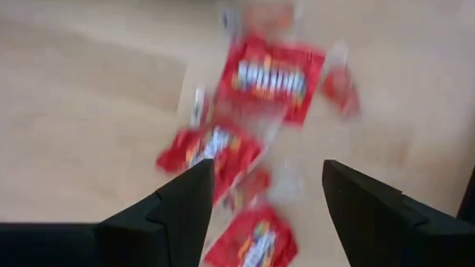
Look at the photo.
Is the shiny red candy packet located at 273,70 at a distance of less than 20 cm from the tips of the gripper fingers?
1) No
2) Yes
2
